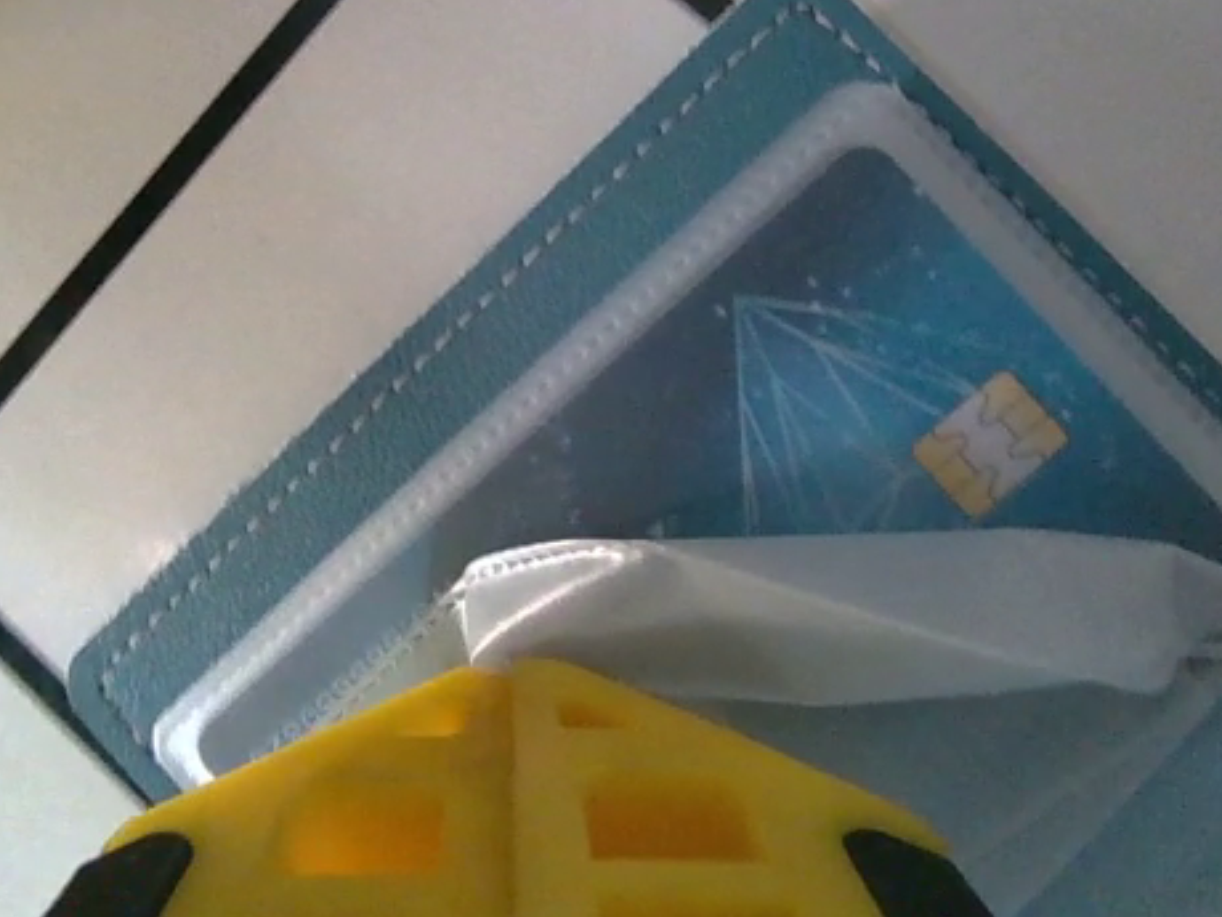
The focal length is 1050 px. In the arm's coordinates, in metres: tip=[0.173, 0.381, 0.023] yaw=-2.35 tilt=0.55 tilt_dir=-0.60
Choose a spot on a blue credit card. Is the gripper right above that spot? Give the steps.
Blue credit card: pixel (864, 386)
Where the gripper would land: (521, 689)
Error right in the image ~ 0.033 m
Error up in the image ~ 0.029 m
Image right, in the arm's axes = (cos(yaw), sin(yaw)) = (cos(-2.35), sin(-2.35)) = (-0.703, -0.711)
Image up, in the arm's axes = (-sin(yaw), cos(yaw)) = (0.711, -0.703)
Move = error right * image right + error up * image up = 0.033 * (-0.703, -0.711) + 0.029 * (0.711, -0.703) = (-0.003, -0.044) m
Goal = tip + move = (0.173, 0.381) + (-0.003, -0.044) = (0.170, 0.337) m
Distance to move = sqrt((-0.003)**2 + (-0.044)**2) = 0.044 m
Lined up (within 0.02 m)? 0.044 >= 0.02, so no
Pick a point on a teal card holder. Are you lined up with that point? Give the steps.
Teal card holder: pixel (434, 386)
Where the gripper would land: (521, 689)
Error right in the image ~ -0.008 m
Error up in the image ~ 0.030 m
Image right, in the arm's axes = (cos(yaw), sin(yaw)) = (cos(-2.35), sin(-2.35)) = (-0.703, -0.711)
Image up, in the arm's axes = (-sin(yaw), cos(yaw)) = (0.711, -0.703)
Move = error right * image right + error up * image up = -0.008 * (-0.703, -0.711) + 0.030 * (0.711, -0.703) = (0.027, -0.015) m
Goal = tip + move = (0.173, 0.381) + (0.027, -0.015) = (0.200, 0.366) m
Distance to move = sqrt(0.027**2 + (-0.015)**2) = 0.031 m
Lined up (within 0.02 m)? 0.031 >= 0.02, so no
